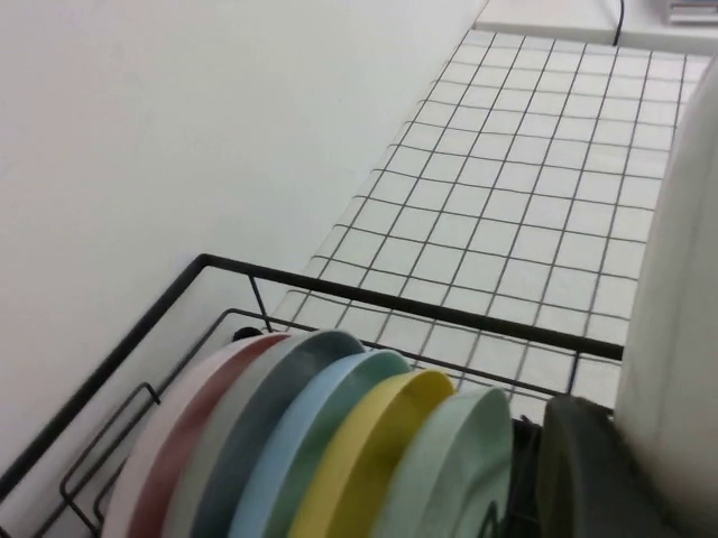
(1) How much more depth does pixel (559,447) have than pixel (595,522) in inches?
Solution: Roughly 1.0 inches.
(2) Give the 3D distance separating pixel (562,433) and pixel (620,500). In inches, please.
Solution: Roughly 0.8 inches.
(3) Say whether pixel (608,472) is located less than 1 inch from the camera that shot this.
Solution: No.
(4) Would you say pixel (620,500) lies more than 2 inches from where the camera is?
Solution: Yes.
(5) Relative to pixel (634,507), how far back does pixel (562,433) sit in inches?
Solution: Roughly 0.8 inches.
